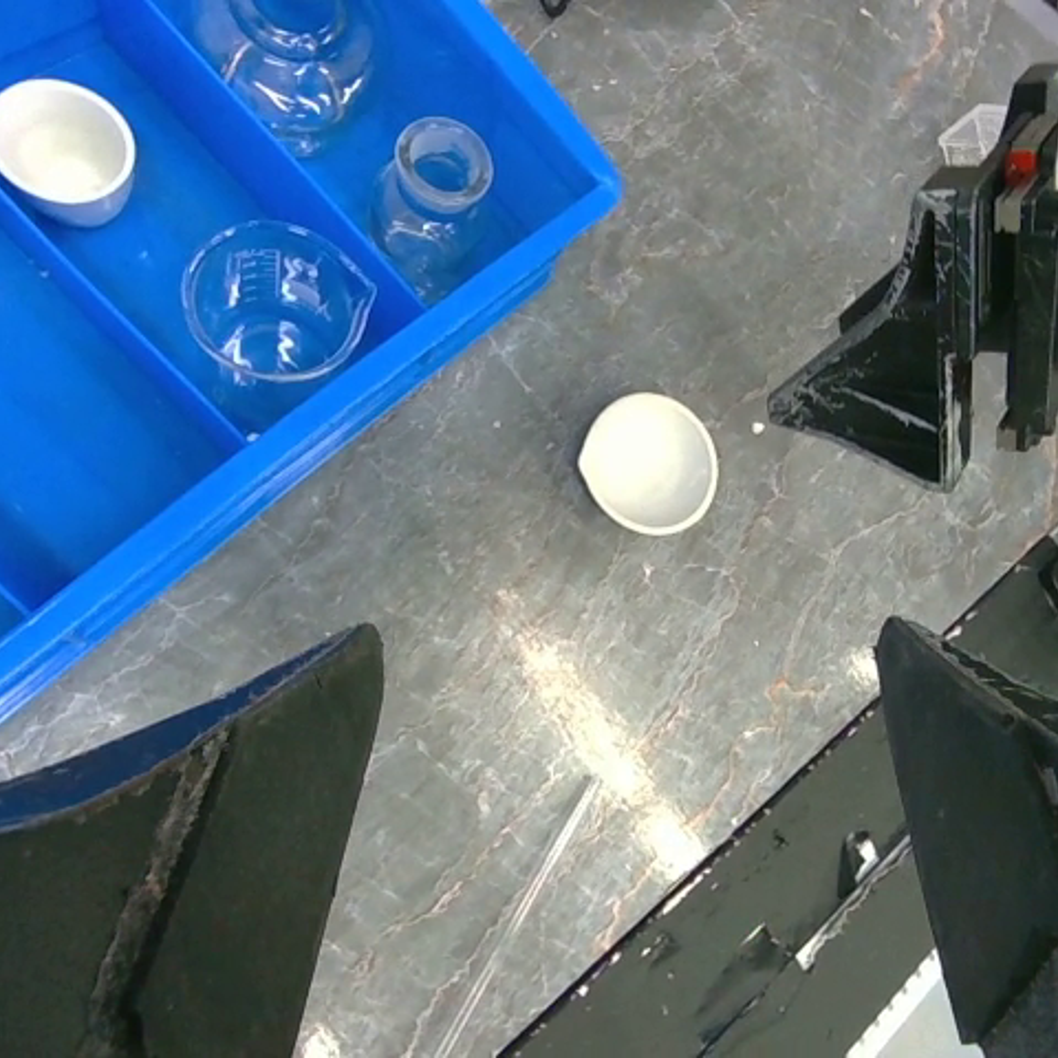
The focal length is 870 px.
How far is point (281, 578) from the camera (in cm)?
34.5
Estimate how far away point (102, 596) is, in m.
0.247
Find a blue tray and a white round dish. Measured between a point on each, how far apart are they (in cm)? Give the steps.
Blue tray: at (84, 461), depth ≈ 32.1 cm
White round dish: at (649, 461), depth ≈ 40.0 cm
Difference in the image plane ≈ 21.3 cm
Depth difference = 40.0 − 32.1 = 7.9 cm
Distance = √(difference in the image plane² + depth difference²) = √(21.3² + 7.9²) = 22.7 cm
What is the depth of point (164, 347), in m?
0.338
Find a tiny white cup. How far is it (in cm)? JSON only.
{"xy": [60, 142], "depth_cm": 31.3}
